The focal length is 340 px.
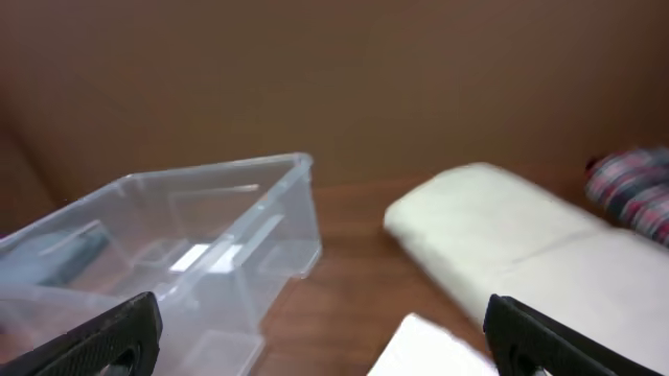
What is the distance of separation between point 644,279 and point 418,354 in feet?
0.611

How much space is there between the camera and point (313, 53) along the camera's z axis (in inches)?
22.03

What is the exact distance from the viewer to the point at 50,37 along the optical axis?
0.673m

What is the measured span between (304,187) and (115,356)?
0.345 m

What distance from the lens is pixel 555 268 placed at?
29.3cm

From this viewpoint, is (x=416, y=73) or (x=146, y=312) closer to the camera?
(x=146, y=312)

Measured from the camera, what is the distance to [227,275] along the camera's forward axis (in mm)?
296

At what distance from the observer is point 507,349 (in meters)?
0.086

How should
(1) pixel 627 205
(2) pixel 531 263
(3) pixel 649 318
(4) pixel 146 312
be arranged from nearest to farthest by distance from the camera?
(4) pixel 146 312 → (3) pixel 649 318 → (2) pixel 531 263 → (1) pixel 627 205

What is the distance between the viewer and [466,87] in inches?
20.65

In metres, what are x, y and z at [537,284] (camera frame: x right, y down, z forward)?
(0.174, 0.082, 0.283)

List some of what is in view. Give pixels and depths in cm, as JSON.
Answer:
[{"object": "container", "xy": [157, 260], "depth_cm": 56.6}]

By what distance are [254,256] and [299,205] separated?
3.46 inches

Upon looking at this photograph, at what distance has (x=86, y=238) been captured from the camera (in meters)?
0.519

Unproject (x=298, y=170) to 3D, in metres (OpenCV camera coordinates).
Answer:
(-0.039, -0.019, 0.406)

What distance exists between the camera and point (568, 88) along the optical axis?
490mm

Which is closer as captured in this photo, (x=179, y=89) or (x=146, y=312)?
(x=146, y=312)

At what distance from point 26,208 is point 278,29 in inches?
32.78
